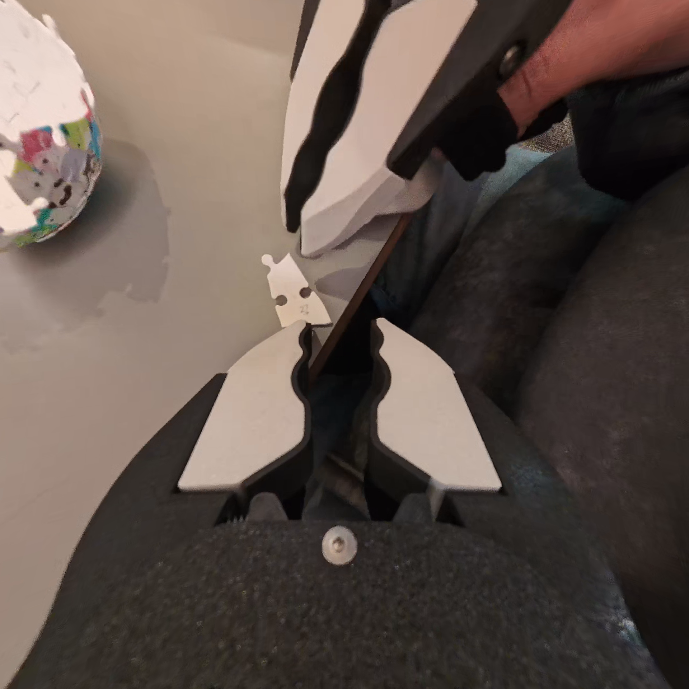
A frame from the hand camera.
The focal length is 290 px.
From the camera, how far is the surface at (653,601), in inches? Approx. 4 in.
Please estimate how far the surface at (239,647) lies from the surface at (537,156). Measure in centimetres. Approx. 37 cm.
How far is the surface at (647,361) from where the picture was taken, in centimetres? Approx. 11 cm.
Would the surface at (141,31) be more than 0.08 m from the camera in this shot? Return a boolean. True
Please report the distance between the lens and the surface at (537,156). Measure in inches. Approx. 11 in.
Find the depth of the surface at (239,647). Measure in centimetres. Approx. 4 cm.
